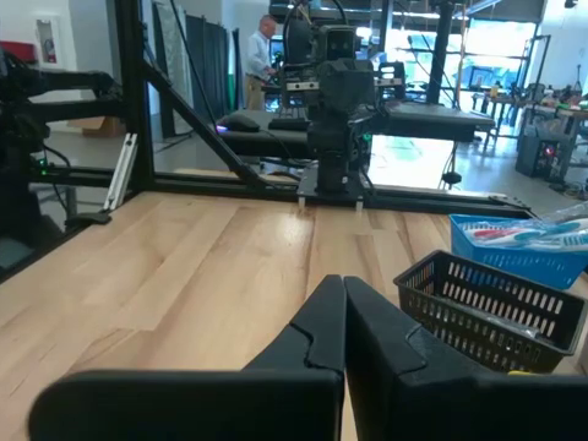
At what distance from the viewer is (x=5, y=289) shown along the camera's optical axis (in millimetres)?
433

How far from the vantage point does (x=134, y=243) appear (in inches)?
21.88

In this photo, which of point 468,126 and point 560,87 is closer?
point 468,126

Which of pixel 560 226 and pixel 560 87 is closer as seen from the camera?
pixel 560 226

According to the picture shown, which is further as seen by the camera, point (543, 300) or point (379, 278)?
point (379, 278)

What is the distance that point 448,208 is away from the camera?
742mm

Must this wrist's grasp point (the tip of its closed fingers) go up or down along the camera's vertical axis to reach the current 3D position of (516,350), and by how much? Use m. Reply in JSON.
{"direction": "down", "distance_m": 0.088}

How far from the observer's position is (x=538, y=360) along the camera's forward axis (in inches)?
12.10

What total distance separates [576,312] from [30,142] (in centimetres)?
88.5

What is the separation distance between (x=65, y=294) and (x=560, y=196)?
3.845 m

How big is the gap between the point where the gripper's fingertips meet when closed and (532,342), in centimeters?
27.2

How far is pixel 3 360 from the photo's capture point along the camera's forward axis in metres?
0.334

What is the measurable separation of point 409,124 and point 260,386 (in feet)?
3.788

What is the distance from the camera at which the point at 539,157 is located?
3884 millimetres

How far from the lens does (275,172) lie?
0.956m

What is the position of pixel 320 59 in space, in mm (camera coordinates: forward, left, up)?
(586, -39, 237)

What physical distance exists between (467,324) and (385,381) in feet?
1.018

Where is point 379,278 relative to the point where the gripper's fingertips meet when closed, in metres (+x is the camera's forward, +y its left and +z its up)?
(0.387, -0.092, -0.053)

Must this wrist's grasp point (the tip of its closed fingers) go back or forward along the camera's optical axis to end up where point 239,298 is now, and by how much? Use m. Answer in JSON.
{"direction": "forward", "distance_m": 0.330}

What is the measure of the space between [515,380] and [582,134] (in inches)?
189.48

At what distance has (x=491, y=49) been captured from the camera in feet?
13.453

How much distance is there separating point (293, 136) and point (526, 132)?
149.18 inches

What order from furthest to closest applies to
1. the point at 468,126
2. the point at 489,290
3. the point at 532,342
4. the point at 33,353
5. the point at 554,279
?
the point at 468,126
the point at 554,279
the point at 489,290
the point at 33,353
the point at 532,342

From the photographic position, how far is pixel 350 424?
0.286 metres

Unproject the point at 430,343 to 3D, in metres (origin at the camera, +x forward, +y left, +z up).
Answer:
(0.067, -0.024, -0.021)

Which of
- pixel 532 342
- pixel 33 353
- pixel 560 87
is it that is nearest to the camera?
pixel 532 342

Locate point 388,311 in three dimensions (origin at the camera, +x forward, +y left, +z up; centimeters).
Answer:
(8.1, -2.0, -1.9)
